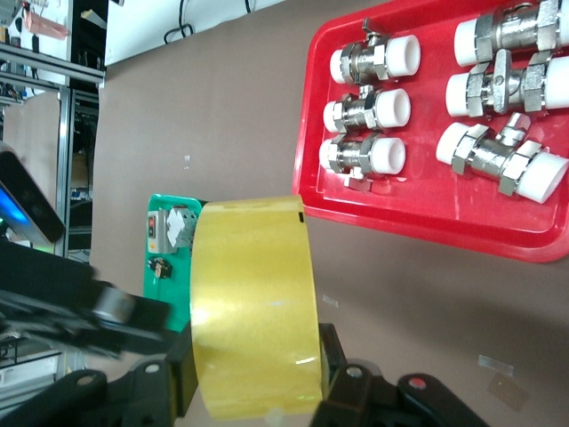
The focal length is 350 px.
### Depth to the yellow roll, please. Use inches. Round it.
About 5 inches.

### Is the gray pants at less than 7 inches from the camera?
No gray pants in this image.

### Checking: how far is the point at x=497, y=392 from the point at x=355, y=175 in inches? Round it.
About 11 inches.

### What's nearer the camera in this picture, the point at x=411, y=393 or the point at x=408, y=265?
The point at x=411, y=393.

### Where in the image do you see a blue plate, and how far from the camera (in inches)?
No blue plate in view.

